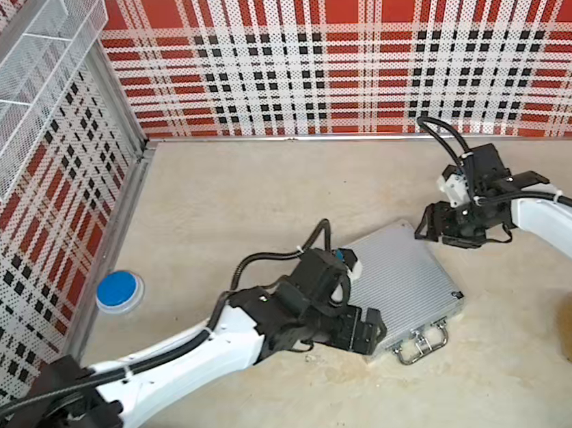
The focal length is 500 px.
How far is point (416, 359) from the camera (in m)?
0.880
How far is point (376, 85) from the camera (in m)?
1.177
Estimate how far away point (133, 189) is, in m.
1.169
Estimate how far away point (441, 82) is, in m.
1.176
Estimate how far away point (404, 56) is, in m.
1.111
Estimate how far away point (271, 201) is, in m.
1.131
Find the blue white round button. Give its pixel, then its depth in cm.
(117, 295), 94.3 cm
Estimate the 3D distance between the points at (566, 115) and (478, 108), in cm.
21.5
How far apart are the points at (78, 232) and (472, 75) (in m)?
0.915
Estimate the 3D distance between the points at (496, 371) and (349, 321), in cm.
31.7
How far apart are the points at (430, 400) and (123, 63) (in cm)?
92.7
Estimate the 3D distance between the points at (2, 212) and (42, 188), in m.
0.108
